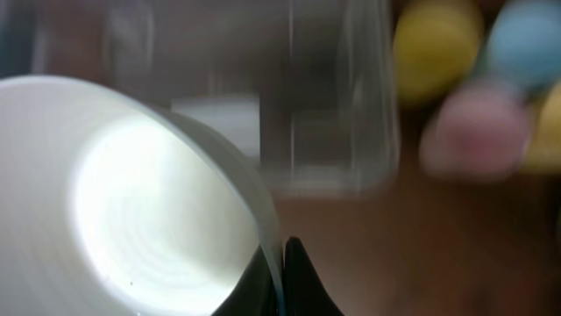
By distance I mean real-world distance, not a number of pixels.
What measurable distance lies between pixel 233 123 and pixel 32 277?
283 millimetres

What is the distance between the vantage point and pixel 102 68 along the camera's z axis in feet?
1.414

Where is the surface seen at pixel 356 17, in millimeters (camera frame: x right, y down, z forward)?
(107, -189, 385)

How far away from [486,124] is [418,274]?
0.578 ft

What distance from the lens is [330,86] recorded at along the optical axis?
1.224 ft

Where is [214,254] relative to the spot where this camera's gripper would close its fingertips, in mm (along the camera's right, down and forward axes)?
(-27, 7, 27)

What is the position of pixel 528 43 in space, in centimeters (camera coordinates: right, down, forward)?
(23.9, -10.8, 27.0)

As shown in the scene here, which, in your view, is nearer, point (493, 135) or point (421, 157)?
point (493, 135)

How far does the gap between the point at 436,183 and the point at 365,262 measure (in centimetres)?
12.4

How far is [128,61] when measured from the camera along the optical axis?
426 mm

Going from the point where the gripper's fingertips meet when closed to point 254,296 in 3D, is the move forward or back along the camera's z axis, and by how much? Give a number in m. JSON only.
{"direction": "back", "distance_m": 0.035}

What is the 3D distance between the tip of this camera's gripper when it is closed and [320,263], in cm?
26.3

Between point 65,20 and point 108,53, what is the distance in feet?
0.357

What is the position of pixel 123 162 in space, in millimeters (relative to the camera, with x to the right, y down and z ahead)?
(-66, 3, 121)

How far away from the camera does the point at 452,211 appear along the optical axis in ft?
1.067

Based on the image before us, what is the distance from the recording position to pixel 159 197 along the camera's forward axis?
12.1 centimetres

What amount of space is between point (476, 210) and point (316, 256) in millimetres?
191

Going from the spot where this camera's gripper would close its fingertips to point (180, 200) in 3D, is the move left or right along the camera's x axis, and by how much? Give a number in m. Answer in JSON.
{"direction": "left", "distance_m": 0.041}

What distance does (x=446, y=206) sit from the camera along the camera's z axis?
32.7cm

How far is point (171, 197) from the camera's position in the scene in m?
0.120

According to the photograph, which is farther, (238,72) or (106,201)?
(238,72)

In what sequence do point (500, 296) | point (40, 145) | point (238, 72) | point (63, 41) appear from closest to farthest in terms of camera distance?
point (40, 145) → point (500, 296) → point (238, 72) → point (63, 41)

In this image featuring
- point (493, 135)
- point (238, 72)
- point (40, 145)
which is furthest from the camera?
point (238, 72)

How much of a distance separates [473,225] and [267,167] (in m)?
0.248

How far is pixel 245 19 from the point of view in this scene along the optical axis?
0.409 metres

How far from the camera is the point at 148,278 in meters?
0.128

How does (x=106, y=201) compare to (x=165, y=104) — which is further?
(x=165, y=104)
